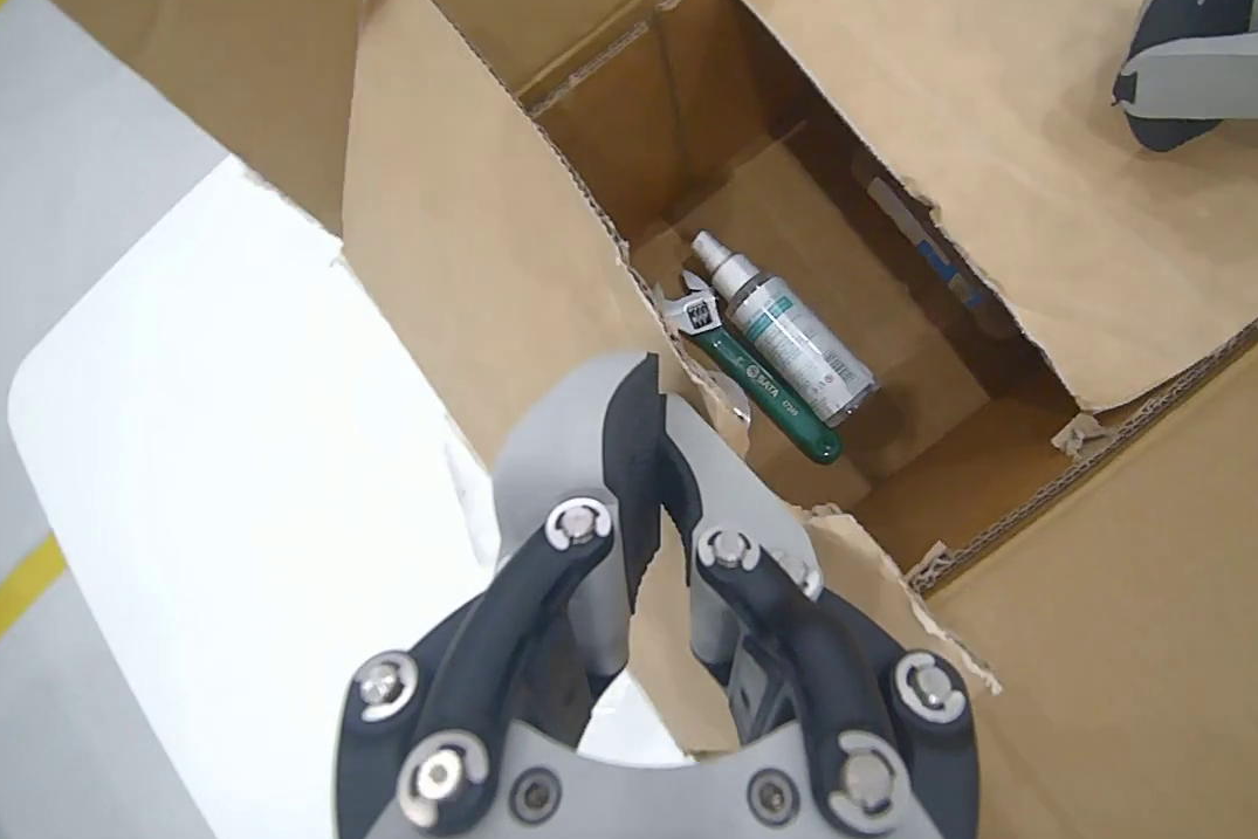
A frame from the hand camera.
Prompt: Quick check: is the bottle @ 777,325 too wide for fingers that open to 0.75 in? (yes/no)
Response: yes

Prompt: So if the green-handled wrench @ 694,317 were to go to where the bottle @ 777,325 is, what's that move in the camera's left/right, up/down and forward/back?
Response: 1.8 in to the right / 0.4 in down / 1.1 in back

